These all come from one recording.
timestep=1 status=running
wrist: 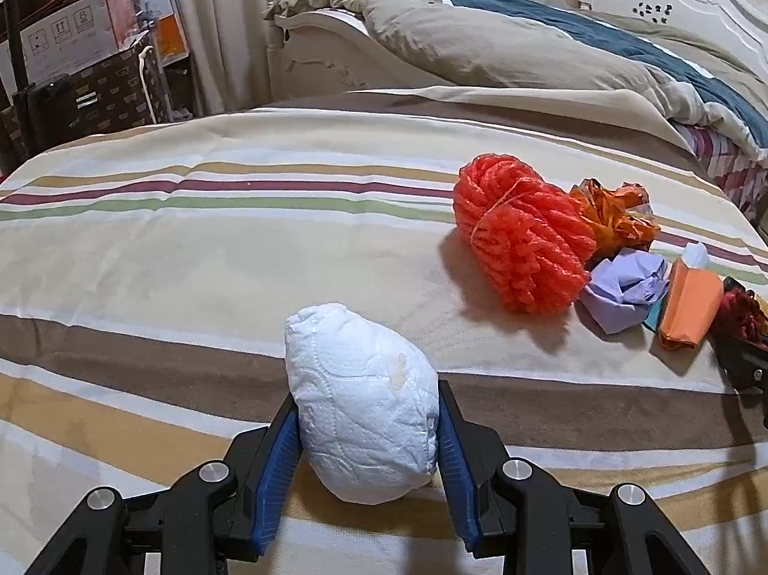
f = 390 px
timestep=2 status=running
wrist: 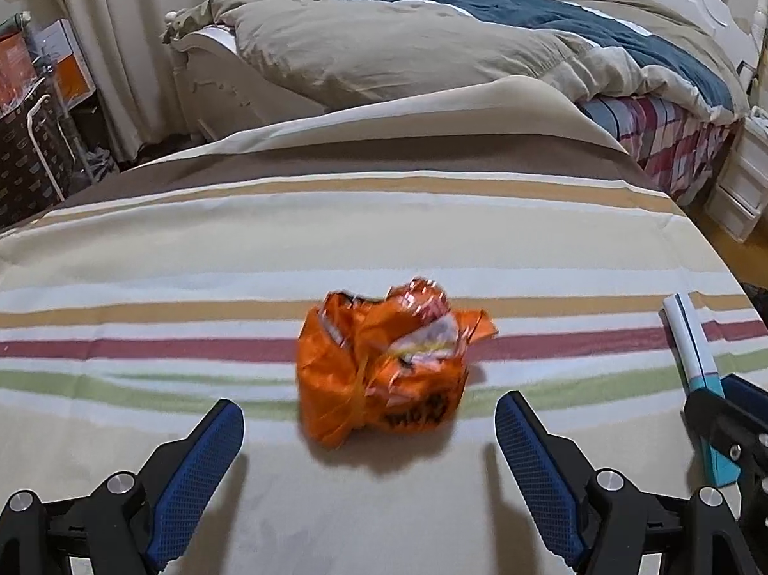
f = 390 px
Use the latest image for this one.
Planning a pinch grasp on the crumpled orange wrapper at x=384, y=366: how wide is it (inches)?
~2.0 inches

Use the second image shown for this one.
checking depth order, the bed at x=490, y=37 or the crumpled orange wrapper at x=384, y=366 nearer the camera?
the crumpled orange wrapper

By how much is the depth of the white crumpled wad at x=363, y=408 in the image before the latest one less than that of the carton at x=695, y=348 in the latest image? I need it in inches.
1.3 inches

